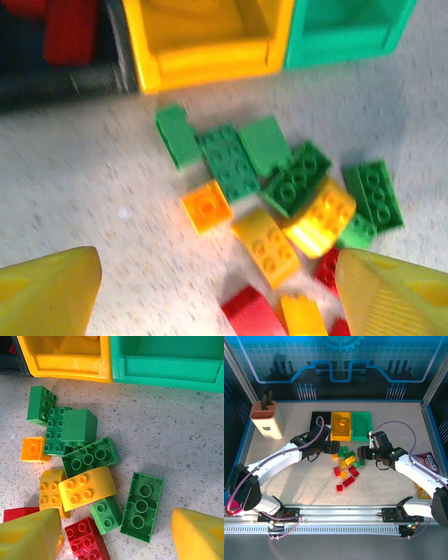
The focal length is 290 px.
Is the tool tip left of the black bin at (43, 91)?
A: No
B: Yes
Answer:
A: No
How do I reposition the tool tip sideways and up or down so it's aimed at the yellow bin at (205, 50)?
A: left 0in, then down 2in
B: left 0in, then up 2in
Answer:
B: left 0in, then up 2in
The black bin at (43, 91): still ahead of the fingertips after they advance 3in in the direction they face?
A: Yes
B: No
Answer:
A: Yes
